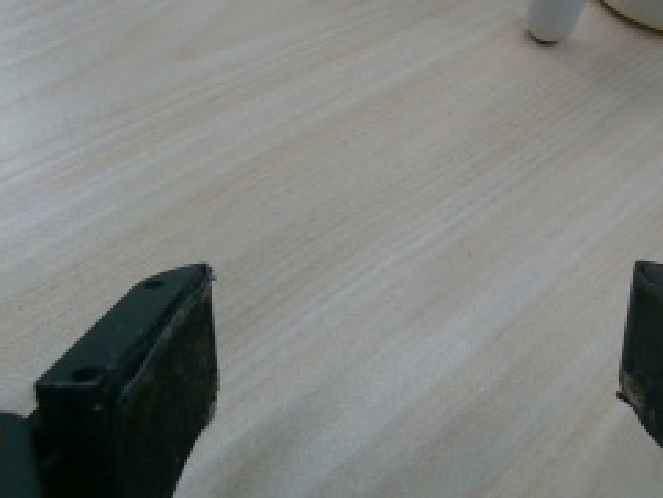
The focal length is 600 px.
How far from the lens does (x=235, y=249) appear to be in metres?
0.151

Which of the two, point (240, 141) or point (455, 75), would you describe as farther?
point (455, 75)

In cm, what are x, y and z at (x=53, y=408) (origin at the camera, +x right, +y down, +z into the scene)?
(-2.8, 1.6, 6.3)

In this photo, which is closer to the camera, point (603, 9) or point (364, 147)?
point (364, 147)

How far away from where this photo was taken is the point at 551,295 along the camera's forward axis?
0.144 m

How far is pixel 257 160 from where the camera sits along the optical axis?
17.0 cm

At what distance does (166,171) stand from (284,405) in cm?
7.6

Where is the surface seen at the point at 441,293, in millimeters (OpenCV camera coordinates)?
(27, 11, 144)

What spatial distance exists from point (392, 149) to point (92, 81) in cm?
9.5

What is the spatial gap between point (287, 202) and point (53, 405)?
4.08 inches

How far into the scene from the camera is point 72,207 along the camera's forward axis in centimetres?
15.8

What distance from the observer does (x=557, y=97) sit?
19.2cm

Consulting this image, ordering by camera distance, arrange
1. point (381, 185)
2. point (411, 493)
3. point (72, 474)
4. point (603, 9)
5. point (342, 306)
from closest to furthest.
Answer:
point (72, 474), point (411, 493), point (342, 306), point (381, 185), point (603, 9)

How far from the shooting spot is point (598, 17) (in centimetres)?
22.1

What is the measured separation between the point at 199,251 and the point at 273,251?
18 mm

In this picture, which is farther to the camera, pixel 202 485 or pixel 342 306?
pixel 342 306

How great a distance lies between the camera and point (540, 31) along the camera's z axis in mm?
206

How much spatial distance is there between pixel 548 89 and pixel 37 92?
16.1cm

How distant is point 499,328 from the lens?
138 millimetres

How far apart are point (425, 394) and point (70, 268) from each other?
8.9cm

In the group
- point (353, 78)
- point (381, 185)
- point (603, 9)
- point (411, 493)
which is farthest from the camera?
point (603, 9)

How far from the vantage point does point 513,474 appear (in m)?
0.117

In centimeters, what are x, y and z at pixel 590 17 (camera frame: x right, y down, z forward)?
(9.9, -8.8, 22.1)
